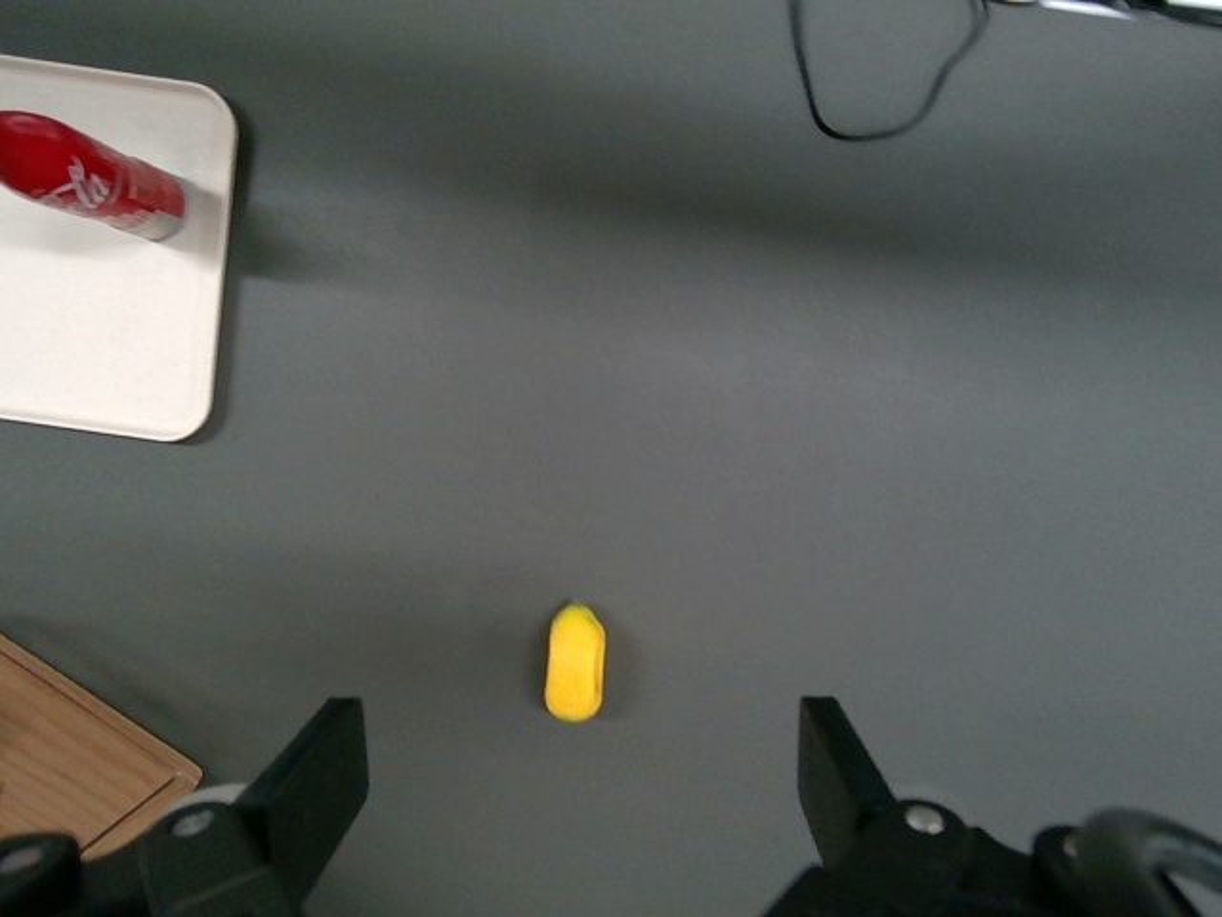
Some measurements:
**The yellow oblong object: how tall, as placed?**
Approx. 0.052 metres.

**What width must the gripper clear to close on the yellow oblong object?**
Approx. 0.040 metres.

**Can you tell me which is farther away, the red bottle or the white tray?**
The white tray.

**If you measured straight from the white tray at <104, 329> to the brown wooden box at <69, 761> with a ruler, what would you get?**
Approx. 0.318 metres.

